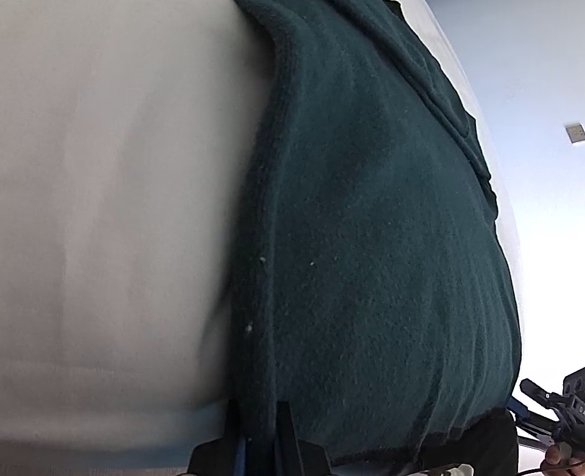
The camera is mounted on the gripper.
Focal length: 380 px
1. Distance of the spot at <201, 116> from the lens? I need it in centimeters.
About 12.3 centimeters
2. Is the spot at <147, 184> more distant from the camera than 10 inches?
No
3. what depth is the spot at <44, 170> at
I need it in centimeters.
About 8.3 centimeters
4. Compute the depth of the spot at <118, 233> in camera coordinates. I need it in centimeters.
About 9.3 centimeters
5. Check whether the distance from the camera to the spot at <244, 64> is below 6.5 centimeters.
No
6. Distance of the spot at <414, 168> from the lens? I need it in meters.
About 0.193 meters
